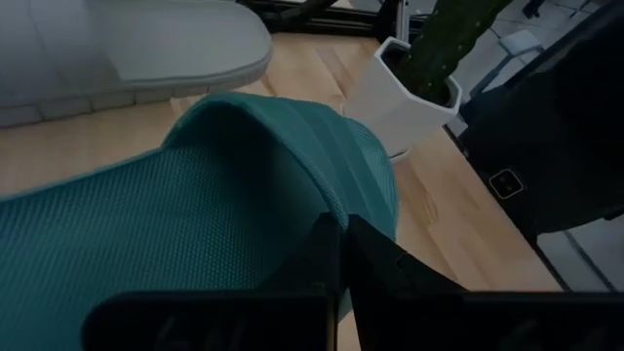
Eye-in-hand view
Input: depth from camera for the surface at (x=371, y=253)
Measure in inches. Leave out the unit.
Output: 2.9
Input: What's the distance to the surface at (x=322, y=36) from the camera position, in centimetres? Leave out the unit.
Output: 64.5
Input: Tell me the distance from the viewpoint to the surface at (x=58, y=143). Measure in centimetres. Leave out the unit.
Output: 18.5
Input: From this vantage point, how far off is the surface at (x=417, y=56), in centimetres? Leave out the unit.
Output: 38.7
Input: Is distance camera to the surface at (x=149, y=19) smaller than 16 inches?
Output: Yep
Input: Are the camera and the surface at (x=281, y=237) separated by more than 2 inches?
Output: Yep
